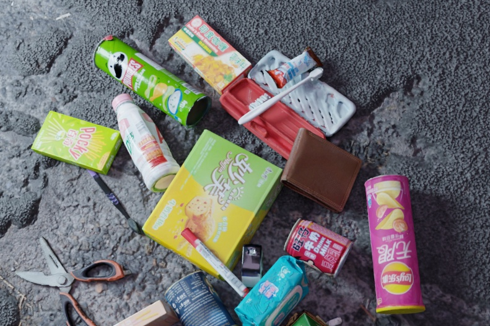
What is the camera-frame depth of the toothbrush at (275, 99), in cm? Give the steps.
Opposite edges: (238, 123), (323, 69)
Physical span across the view ~ 17.5 cm
Span in the image = sqrt((323 - 238)**2 + (123 - 69)**2) = 101 px
Focal length ~ 570 px
Distance = focal length * physical span / span in the image = 570 * 17.5 / 101 = 98.8 cm
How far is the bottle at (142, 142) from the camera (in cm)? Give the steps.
Opposite edges: (117, 95), (167, 187)
Physical span across the view ~ 18.9 cm
Span in the image = sqrt((167 - 117)**2 + (187 - 95)**2) = 105 px
Distance = focal length * physical span / span in the image = 570 * 18.9 / 105 = 102.6 cm
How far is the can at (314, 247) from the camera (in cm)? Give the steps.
Opposite edges: (288, 234), (345, 261)
Physical span across the view ~ 10.0 cm
Span in the image = sqrt((345 - 288)**2 + (261 - 234)**2) = 63 px
Distance = focal length * physical span / span in the image = 570 * 10.0 / 63 = 90.5 cm
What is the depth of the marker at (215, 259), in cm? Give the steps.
Opposite edges: (183, 230), (246, 294)
Physical span across the view ~ 14.1 cm
Span in the image = sqrt((246 - 183)**2 + (294 - 230)**2) = 90 px
Distance = focal length * physical span / span in the image = 570 * 14.1 / 90 = 89.3 cm
